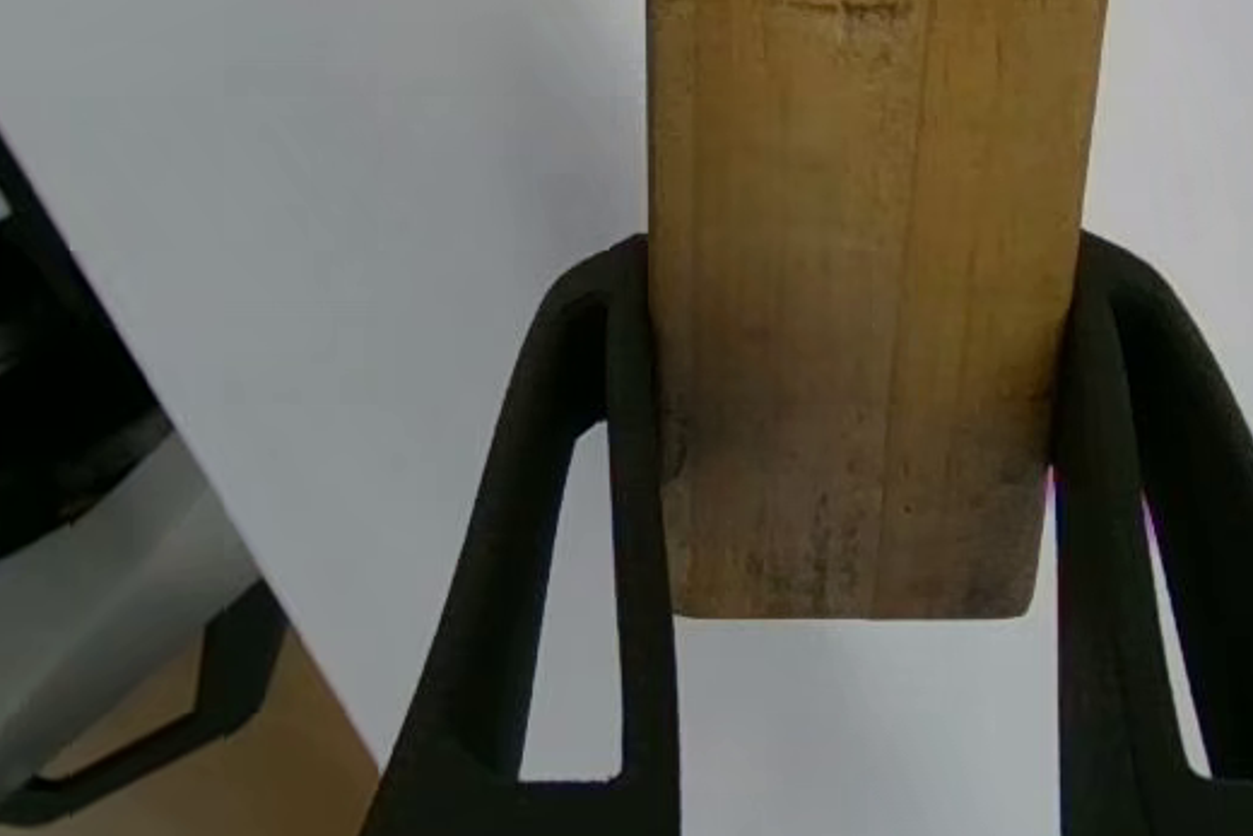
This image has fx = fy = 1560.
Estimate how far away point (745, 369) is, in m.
0.128
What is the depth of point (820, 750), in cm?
29.6
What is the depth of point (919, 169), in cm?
11.9
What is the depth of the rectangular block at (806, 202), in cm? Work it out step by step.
Actual span: about 3.3 cm
Edges: (651, 202), (1083, 202)
Apparent span = 1083 - 651 = 432 px
Depth = focal length * actual span / apparent span = 1560 * 3.3 / 432 = 11.9 cm
